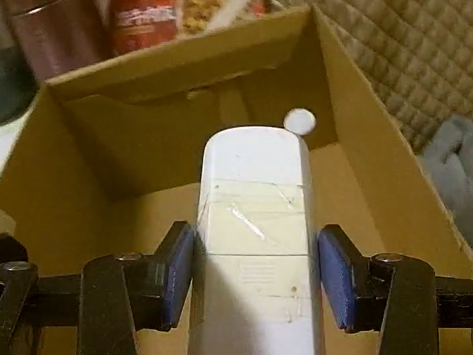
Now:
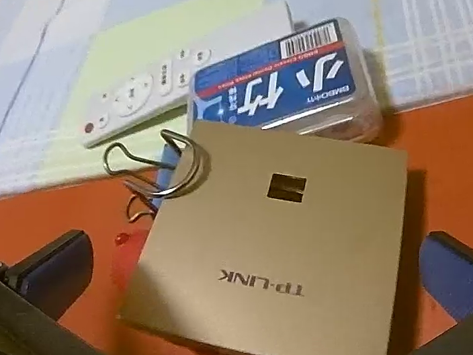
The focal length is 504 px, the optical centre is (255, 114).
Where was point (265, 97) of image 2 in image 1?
out of view
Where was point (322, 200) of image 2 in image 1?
out of view
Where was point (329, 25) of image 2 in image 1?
out of view
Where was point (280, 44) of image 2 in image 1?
out of view
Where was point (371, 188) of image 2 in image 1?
out of view
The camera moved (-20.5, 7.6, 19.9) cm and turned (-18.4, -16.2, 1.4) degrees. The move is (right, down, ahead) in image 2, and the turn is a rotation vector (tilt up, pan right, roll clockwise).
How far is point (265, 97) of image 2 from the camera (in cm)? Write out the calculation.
Match in image 1: out of view, so can't triangulate
Estimated depth: about 21.4 cm
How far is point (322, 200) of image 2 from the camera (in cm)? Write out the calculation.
Match in image 1: out of view, so can't triangulate
Estimated depth: about 14.6 cm
